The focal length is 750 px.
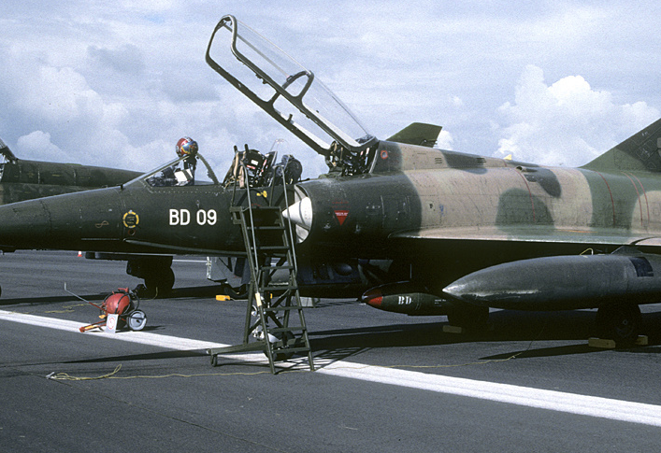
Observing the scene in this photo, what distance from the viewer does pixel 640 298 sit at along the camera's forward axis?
10.1 m

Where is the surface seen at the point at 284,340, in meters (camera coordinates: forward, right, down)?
(9.52, -0.58, 1.44)

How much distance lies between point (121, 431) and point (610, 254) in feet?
24.5

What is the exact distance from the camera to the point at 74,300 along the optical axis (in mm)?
18691

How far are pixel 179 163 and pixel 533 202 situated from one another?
5623 millimetres

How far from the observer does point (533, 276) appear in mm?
9281

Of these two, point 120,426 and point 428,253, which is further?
point 428,253

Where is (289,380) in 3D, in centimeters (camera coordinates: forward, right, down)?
(819, -44, 168)

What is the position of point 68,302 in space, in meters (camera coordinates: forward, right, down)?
(18.11, -6.23, 1.81)

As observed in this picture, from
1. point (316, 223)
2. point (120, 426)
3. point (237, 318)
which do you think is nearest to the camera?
point (120, 426)

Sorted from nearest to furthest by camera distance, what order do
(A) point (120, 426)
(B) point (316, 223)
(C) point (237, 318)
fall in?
(A) point (120, 426) → (B) point (316, 223) → (C) point (237, 318)

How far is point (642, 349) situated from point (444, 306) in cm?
284

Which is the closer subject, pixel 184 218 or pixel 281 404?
pixel 281 404

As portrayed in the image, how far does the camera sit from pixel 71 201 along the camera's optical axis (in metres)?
11.0

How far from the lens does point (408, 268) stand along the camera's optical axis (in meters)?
11.8

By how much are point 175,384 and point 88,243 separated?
12.8ft

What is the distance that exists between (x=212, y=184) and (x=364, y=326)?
12.6 ft

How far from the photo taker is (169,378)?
8.27m

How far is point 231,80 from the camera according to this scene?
11831 mm

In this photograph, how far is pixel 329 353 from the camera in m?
10.2

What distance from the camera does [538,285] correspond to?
9.23 metres

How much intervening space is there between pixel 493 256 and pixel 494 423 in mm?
5515

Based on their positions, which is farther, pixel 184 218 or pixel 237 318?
pixel 237 318
